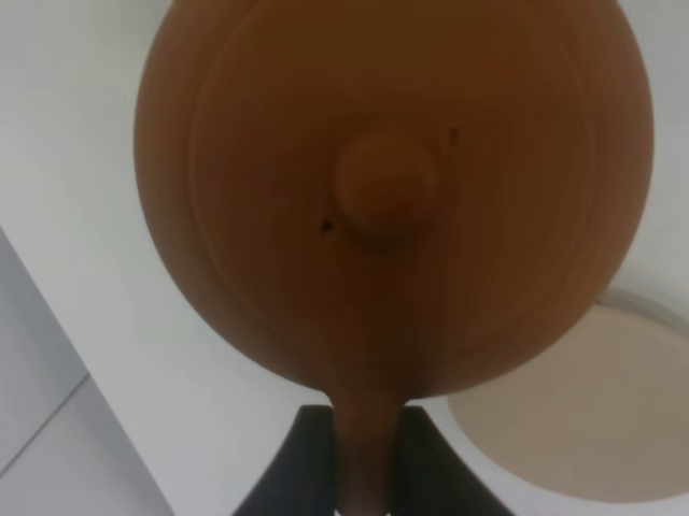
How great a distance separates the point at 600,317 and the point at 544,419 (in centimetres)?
5.4

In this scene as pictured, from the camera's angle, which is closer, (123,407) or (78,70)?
(78,70)

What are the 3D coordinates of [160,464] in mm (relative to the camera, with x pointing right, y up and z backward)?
(-94, -108, -339)

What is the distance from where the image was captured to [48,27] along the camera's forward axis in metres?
0.21

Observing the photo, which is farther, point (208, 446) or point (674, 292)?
point (208, 446)

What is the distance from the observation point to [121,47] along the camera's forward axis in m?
0.21

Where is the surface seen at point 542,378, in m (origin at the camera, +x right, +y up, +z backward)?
(0.073, -0.046, -0.243)

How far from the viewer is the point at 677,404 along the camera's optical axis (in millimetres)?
233

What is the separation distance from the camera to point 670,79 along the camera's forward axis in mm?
175

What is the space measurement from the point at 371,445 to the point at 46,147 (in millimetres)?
182

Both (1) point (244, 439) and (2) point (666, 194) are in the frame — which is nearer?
(2) point (666, 194)

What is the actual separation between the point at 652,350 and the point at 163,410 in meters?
0.21

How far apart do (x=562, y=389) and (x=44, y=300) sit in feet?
0.73

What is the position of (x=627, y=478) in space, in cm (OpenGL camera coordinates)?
(11.3, -8.9, -26.2)

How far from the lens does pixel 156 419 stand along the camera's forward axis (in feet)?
1.03

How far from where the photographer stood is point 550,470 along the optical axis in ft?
0.89

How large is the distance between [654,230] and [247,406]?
0.603 feet

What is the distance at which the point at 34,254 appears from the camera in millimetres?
265

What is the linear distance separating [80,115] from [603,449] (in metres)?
0.23

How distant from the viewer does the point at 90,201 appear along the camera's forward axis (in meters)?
0.25

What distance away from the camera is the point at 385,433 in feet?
0.36
